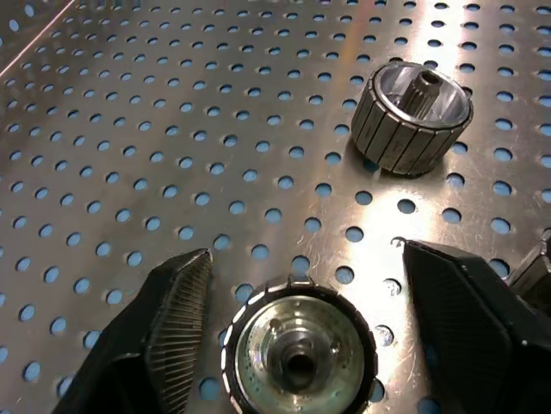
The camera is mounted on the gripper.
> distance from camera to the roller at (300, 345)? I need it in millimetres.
The camera is 83 millimetres from the roller at (300, 345).
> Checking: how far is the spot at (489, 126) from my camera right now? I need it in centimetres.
About 13.5 centimetres from the camera.
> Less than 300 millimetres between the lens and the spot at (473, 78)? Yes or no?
Yes
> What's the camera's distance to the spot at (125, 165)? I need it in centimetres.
Depth: 15.1 centimetres.
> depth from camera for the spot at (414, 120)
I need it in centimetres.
Roughly 10.9 centimetres from the viewpoint.
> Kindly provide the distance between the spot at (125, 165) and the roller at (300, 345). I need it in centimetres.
Looks like 11.3 centimetres.
